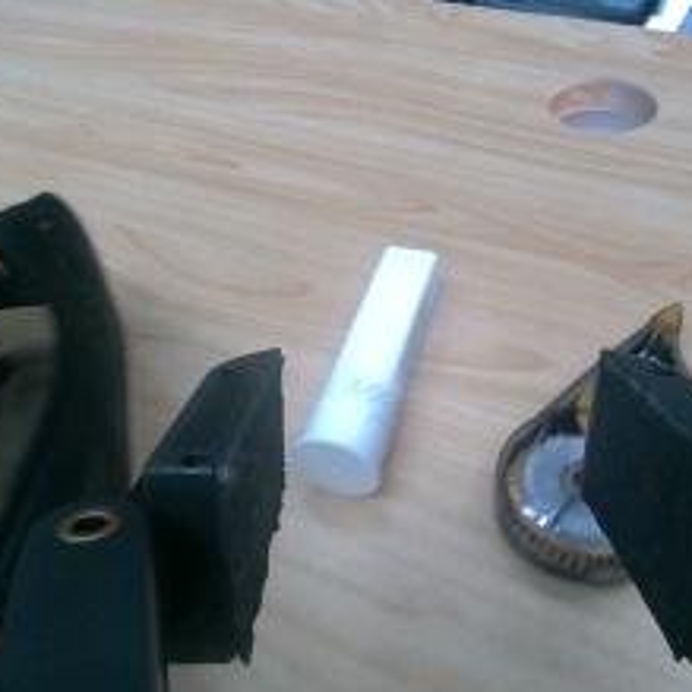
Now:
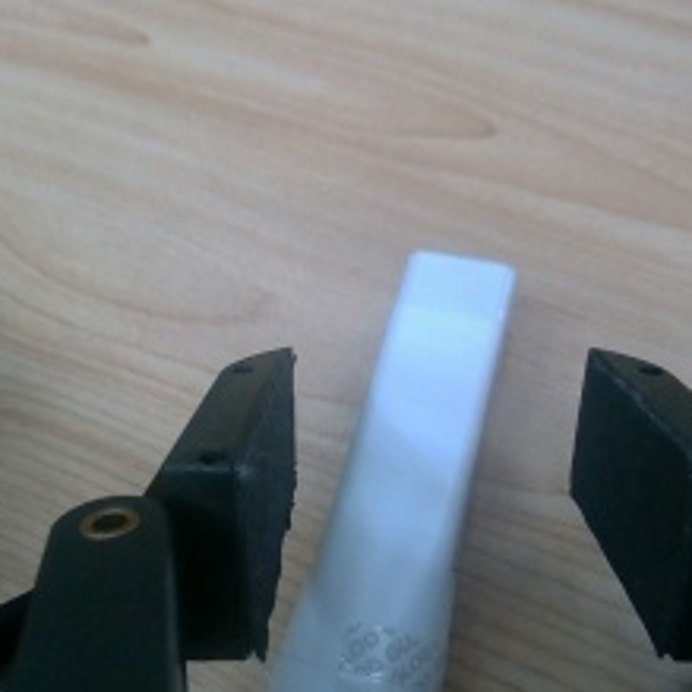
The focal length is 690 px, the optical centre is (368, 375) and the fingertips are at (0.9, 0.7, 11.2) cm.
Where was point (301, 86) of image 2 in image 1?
[329, 188]
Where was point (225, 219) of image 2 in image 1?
[285, 249]
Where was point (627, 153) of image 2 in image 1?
[506, 219]
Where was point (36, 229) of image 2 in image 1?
[177, 254]
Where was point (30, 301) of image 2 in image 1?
[173, 287]
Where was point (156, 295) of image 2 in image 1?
[245, 283]
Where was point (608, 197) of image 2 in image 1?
[494, 238]
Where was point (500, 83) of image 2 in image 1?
[440, 187]
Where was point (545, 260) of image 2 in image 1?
[459, 266]
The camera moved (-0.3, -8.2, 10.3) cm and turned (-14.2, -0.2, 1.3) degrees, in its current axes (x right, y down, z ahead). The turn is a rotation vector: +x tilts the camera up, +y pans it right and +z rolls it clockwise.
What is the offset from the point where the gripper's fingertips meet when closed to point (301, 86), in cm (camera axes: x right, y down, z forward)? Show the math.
Same point in image 1: (329, 188)
Lens distortion: small
Corrected for the turn = (329, 188) rotated by (14.2, 0.2, -1.3) degrees = (321, -12)
Parallax in y = -12 − 86 = -98 px
Pixels from centre = -12 − 375 = -387 px
Depth = (focal length × move down − pixels from centre × move ahead) ÷ parallax = (690 × (-8.2) − (-387) × 10.3) ÷ (-98) = (-5658 − (-3986.1)) ÷ (-98) = -1671.9 ÷ (-98) = 17.1 cm
Right of the camera = (x − centre x) × depth ÷ focal length = (301 − 368) × 17.1 ÷ 690 = -1.7 cm
Down from the camera = (y − centre y) × depth ÷ focal length = (86 − 375) × 17.1 ÷ 690 = -7.2 cm
From the fingertips = (right, down, depth) − fingertips = (-1.7, -7.2, 17.1) − (0.9, 0.7, 11.2) = (-2.6, -7.9, 5.9) cm
Is that point where the fingertips would close? no
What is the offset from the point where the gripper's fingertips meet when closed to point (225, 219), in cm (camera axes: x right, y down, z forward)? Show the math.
Same point in image 1: (285, 249)
Lens distortion: small
Corrected for the turn = (285, 249) rotated by (14.2, 0.2, -1.3) degrees = (276, 62)
Parallax in y = 62 − 219 = -157 px
Pixels from centre = 62 − 375 = -313 px
Depth = (focal length × move down − pixels from centre × move ahead) ÷ parallax = (690 × (-8.2) − (-313) × 10.3) ÷ (-157) = (-5658 − (-3223.9)) ÷ (-157) = -2434.1 ÷ (-157) = 15.5 cm
Right of the camera = (x − centre x) × depth ÷ focal length = (225 − 368) × 15.5 ÷ 690 = -3.2 cm
Down from the camera = (y − centre y) × depth ÷ focal length = (219 − 375) × 15.5 ÷ 690 = -3.5 cm
From the fingertips = (right, down, depth) − fingertips = (-3.2, -3.5, 15.5) − (0.9, 0.7, 11.2) = (-4.1, -4.2, 4.3) cm
Is that point where the fingertips would close? no
